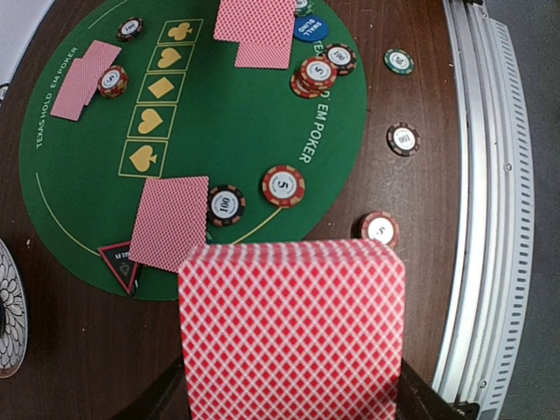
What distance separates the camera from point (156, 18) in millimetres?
319

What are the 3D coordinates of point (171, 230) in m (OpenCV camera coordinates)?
(-0.115, 0.011, 0.276)

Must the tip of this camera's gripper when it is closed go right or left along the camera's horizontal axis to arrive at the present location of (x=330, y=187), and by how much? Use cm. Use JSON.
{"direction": "right", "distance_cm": 4.2}

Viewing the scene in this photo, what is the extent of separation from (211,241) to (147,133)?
0.146 meters

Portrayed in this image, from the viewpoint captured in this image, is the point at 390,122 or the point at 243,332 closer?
the point at 243,332

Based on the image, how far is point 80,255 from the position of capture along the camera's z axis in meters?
0.281

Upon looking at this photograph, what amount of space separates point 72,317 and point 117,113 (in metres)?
0.253

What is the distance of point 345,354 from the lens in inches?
2.92

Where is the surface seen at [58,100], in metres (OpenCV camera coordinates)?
(-0.318, -0.164, 0.299)

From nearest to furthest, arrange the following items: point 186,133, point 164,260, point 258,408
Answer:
point 258,408 → point 164,260 → point 186,133

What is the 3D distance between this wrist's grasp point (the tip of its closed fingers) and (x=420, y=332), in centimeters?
24.7

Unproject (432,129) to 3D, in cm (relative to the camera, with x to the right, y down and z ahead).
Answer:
(17.0, -10.5, 30.8)

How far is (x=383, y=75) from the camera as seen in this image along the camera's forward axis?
31.4 cm

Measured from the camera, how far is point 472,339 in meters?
0.280

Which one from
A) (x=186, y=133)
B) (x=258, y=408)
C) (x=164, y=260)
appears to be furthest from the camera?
(x=186, y=133)

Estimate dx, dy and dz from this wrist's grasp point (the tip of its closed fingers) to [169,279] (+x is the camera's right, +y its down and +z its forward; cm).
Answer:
(-12.3, 0.9, 18.8)

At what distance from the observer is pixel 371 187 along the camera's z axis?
29.8 centimetres

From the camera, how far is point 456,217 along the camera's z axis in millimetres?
297

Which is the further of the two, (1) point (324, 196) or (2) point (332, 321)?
(1) point (324, 196)

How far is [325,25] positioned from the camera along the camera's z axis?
314mm

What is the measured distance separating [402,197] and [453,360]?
7.93 inches

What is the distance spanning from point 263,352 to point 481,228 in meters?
0.322

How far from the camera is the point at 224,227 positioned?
288mm

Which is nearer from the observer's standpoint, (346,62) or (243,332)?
(243,332)

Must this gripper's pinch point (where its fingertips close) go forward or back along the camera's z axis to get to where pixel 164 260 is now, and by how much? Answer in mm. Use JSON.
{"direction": "forward", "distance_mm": 180}

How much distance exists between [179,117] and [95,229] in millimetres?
159

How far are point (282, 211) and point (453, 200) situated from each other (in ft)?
0.639
